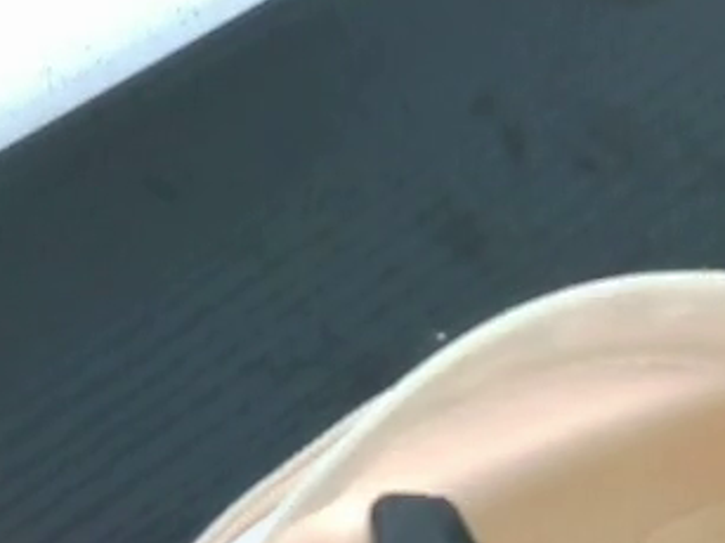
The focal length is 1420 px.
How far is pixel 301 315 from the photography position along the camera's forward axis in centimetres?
30.7

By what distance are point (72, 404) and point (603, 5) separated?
0.511 feet

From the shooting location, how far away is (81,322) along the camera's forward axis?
0.301 m

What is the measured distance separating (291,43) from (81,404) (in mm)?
101

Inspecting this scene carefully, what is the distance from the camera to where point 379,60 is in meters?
0.331

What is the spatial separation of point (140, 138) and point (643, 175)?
0.370ft

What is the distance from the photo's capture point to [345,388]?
0.986 ft

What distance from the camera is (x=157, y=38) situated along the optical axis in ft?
1.201

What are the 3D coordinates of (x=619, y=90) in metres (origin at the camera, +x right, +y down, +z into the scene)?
(0.058, -0.042, 0.334)

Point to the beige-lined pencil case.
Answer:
[700,440]

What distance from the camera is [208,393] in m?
0.299

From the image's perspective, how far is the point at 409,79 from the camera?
1.092ft

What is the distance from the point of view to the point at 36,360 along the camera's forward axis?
0.974ft

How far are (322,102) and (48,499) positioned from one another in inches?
4.27

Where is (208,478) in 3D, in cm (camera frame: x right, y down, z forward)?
(-3.1, 4.2, 29.1)
